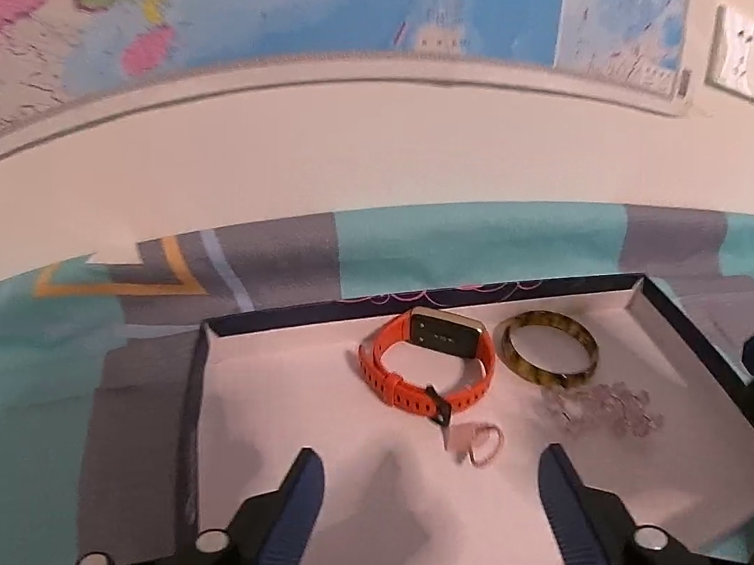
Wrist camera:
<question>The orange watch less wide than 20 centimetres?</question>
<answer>yep</answer>
